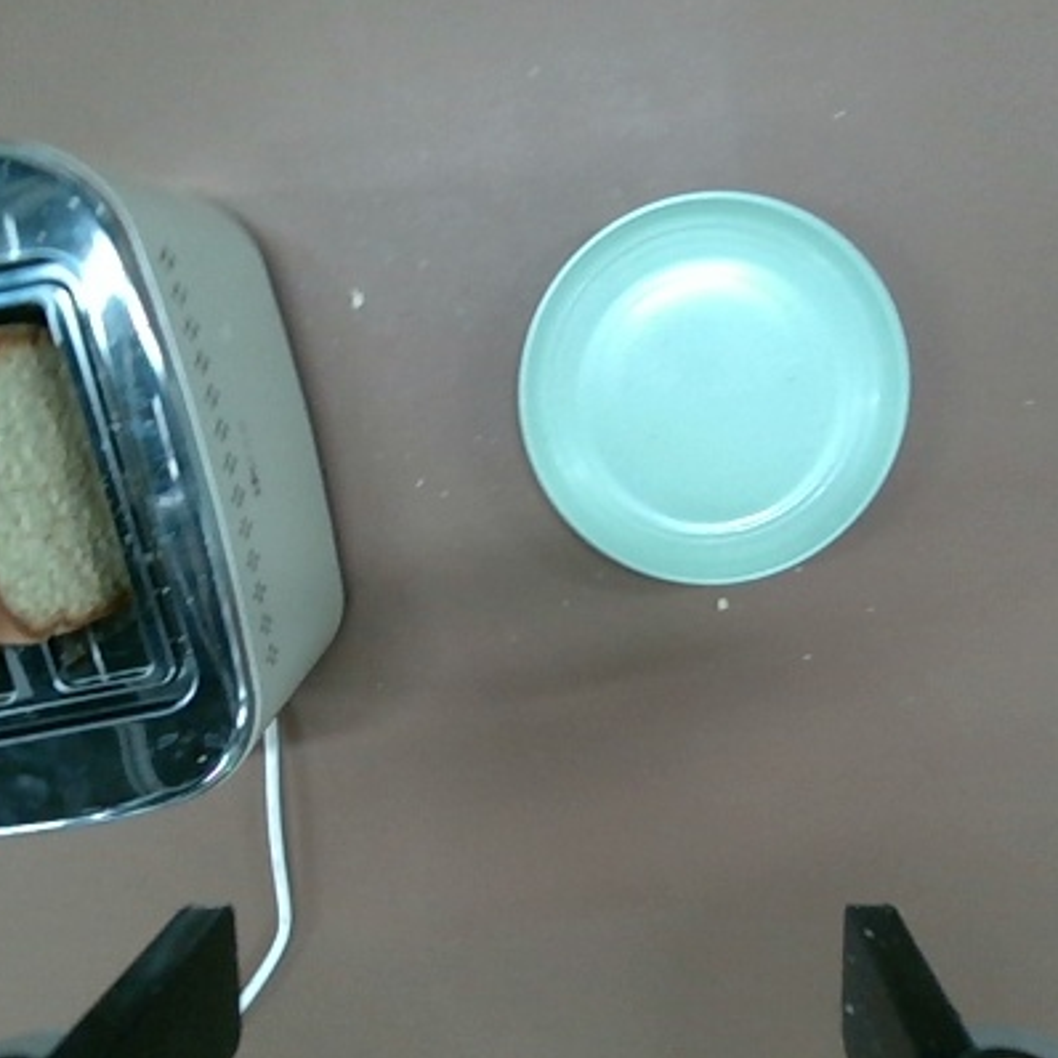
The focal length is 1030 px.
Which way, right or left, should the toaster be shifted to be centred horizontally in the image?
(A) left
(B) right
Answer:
(B)
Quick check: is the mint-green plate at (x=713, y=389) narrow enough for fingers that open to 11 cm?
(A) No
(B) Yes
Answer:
(A)
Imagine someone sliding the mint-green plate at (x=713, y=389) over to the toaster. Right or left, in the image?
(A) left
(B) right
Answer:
(A)
